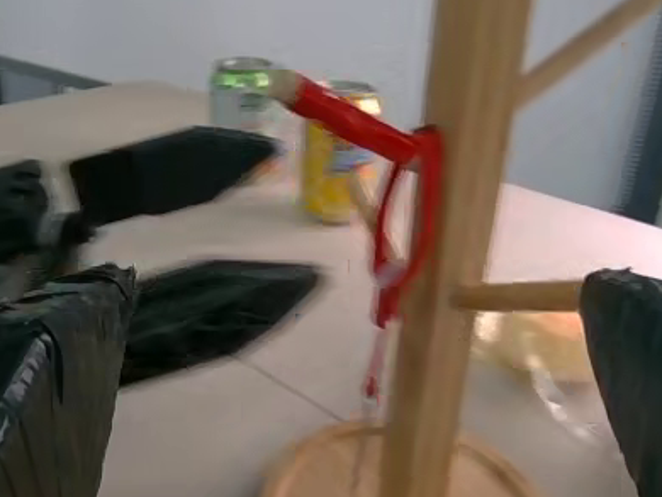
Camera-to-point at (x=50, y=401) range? 2.7 inches.
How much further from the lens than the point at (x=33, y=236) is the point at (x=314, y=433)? 5.4 inches.
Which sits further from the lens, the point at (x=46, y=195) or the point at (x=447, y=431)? The point at (x=447, y=431).
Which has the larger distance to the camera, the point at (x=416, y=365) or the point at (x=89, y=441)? The point at (x=416, y=365).
